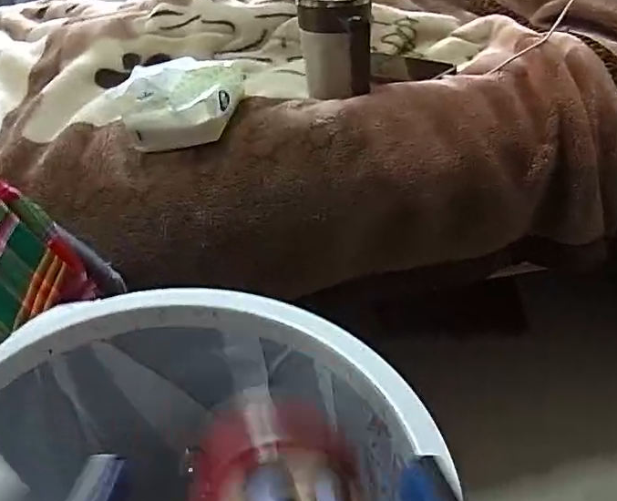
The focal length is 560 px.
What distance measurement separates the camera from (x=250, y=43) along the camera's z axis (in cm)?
73.5

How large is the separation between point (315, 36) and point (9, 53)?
585 millimetres

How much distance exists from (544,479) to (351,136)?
1.742 feet

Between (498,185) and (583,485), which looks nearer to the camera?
(498,185)

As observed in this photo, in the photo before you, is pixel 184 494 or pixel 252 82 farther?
pixel 252 82

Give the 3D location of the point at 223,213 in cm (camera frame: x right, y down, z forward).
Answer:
(-7.7, -3.5, 51.2)

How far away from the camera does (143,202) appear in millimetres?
510

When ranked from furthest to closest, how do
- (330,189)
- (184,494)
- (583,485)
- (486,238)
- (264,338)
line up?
(583,485) > (486,238) > (330,189) > (184,494) > (264,338)

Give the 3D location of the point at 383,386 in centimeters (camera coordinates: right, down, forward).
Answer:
(2.9, 5.1, 20.7)

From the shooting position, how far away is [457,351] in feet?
2.865

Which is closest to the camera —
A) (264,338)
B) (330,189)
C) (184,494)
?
(264,338)

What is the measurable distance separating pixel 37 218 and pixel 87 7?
0.806 meters

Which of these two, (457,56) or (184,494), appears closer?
(184,494)

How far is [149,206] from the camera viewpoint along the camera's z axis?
50.9cm

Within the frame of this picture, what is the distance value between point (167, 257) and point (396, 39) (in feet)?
1.489

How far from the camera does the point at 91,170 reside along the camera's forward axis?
1.737ft

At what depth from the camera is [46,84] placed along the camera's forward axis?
722 millimetres

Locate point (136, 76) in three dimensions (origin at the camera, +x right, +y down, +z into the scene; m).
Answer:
(-0.180, -0.191, 0.565)

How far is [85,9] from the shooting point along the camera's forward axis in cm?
105.9

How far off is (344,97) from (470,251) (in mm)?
214

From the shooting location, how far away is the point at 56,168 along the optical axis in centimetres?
53.3

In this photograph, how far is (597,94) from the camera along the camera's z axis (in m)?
0.579

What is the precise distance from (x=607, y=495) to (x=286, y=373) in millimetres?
656
